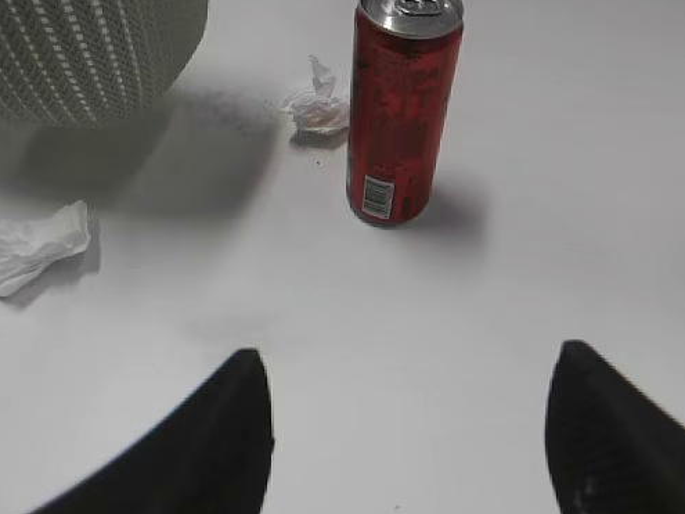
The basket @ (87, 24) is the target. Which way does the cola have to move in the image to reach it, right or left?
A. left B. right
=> A. left
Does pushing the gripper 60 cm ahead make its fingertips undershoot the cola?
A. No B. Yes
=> A. No
